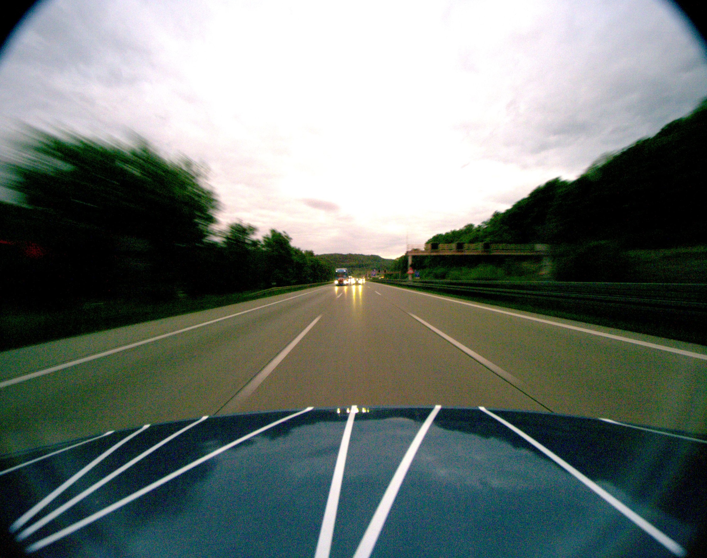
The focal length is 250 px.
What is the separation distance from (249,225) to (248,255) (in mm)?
3635

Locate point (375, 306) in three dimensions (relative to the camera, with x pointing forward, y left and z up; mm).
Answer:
(14318, -1186, -1431)

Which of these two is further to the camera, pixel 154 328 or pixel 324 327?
pixel 154 328

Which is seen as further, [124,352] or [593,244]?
[593,244]

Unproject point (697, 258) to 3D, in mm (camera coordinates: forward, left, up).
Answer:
(28621, -39534, 2683)

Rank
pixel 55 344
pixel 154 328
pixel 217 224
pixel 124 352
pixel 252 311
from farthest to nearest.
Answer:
pixel 217 224 > pixel 252 311 > pixel 154 328 > pixel 55 344 > pixel 124 352

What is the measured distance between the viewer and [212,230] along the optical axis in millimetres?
22615

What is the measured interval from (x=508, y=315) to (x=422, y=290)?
1801 centimetres

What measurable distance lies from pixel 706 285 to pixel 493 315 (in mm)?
8040

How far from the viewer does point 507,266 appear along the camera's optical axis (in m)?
59.0

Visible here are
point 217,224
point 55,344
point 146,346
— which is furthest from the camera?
point 217,224

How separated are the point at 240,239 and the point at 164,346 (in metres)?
25.0

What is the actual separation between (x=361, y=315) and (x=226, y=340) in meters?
5.55

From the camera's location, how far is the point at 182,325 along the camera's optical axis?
31.9 feet

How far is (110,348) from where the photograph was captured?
21.6 ft

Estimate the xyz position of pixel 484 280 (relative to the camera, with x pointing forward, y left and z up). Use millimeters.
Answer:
(15190, -7933, 59)

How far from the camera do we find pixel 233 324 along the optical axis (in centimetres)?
970

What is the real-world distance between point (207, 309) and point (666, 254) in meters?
53.1

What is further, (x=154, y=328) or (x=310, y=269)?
(x=310, y=269)

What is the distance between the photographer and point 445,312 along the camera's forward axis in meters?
11.4

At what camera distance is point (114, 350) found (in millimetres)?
6344

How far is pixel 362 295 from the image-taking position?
23884mm

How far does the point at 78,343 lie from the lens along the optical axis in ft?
23.6
